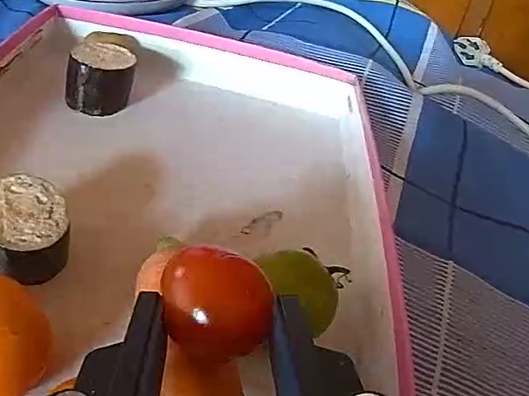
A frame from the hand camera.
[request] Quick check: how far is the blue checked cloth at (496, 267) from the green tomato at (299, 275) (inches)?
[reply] 5.7 inches.
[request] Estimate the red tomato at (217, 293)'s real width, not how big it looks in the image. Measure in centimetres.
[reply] 2.5 centimetres.
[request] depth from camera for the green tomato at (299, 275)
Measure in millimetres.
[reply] 158 millimetres.
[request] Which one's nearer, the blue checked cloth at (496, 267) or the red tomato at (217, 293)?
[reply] The red tomato.
